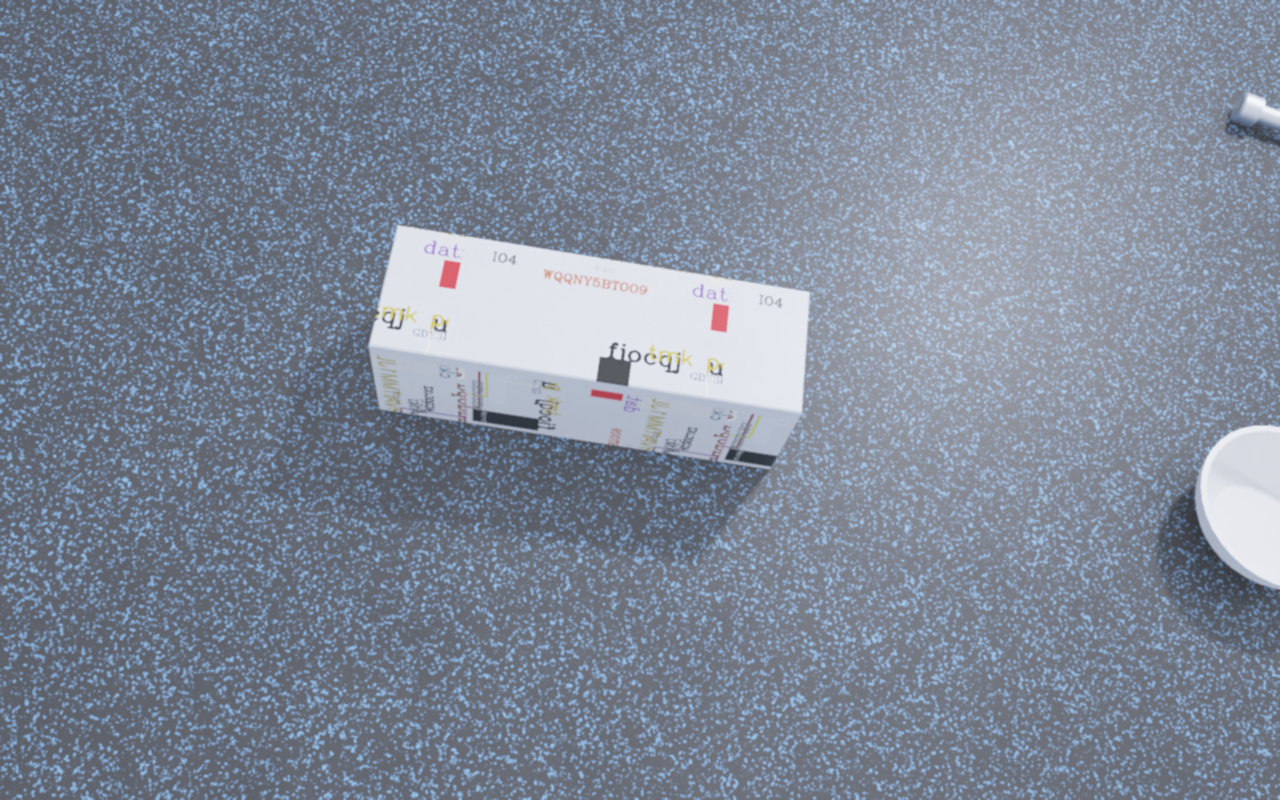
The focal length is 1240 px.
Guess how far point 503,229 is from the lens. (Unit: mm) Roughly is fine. Its depth is about 677 mm.
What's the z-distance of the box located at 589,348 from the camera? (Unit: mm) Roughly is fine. Approximately 573 mm.
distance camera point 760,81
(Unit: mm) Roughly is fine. About 741 mm.
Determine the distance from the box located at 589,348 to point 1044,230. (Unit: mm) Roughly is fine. I'd say 306 mm.
